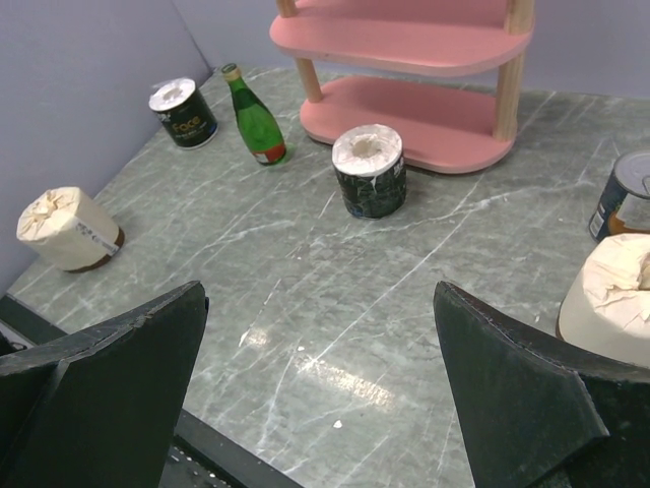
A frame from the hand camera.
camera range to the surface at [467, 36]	0.49 meters
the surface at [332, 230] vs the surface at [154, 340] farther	The surface at [332, 230]
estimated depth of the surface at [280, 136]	0.72 meters
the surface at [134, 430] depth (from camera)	0.10 meters
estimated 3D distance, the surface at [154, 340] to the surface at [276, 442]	0.41 meters
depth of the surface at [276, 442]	0.46 meters
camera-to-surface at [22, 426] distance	0.06 meters
